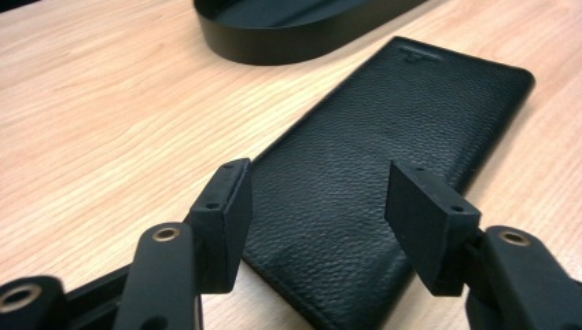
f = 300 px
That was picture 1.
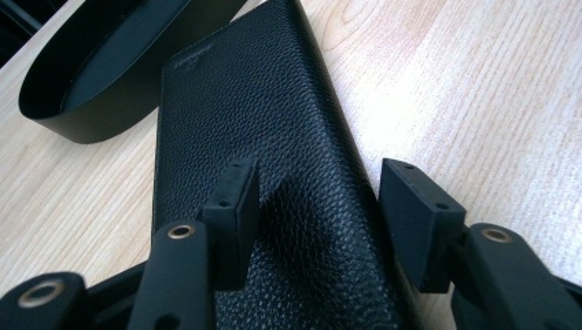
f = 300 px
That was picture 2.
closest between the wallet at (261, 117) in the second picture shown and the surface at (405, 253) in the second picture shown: the surface at (405, 253) in the second picture shown
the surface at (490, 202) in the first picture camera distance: 14.8 cm
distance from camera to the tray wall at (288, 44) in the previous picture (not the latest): 22.5 cm
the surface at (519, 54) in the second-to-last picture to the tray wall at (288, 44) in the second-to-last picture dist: 17.3 cm
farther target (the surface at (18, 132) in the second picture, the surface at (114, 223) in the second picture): the surface at (18, 132) in the second picture
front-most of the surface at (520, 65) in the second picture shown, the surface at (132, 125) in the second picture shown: the surface at (520, 65) in the second picture shown
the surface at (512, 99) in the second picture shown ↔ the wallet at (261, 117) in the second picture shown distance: 9.6 cm
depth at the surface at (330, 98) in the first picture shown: 18.3 cm
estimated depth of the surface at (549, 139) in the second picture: 10.0 cm
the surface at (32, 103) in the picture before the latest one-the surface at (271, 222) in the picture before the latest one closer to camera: the surface at (271, 222) in the picture before the latest one
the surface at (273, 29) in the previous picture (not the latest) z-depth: 21.5 cm
